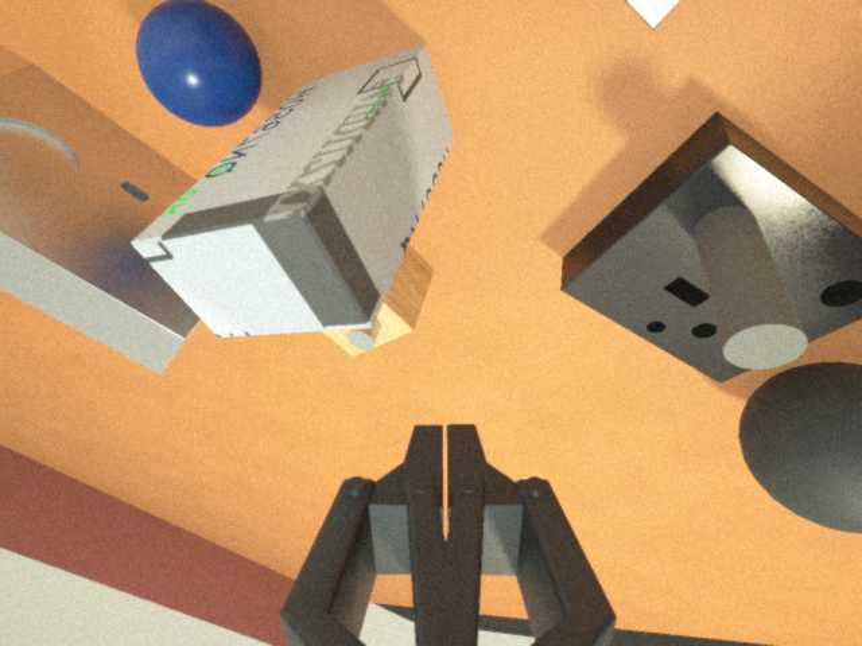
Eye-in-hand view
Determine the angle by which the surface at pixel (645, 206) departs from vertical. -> ~1 deg
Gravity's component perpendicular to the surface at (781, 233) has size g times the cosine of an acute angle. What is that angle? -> ~0 deg
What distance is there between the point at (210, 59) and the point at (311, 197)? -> ~9.2 cm
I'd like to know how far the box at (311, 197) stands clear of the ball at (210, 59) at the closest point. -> ~1.1 cm
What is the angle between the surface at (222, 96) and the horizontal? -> ~49 deg
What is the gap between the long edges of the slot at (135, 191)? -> ~0.5 cm
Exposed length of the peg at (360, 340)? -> ~1.1 cm
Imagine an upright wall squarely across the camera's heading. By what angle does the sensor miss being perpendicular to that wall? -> ~49 deg
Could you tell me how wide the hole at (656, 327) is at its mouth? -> ~0.8 cm
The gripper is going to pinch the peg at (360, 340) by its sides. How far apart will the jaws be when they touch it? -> ~1.3 cm
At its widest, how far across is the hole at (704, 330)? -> ~1.0 cm
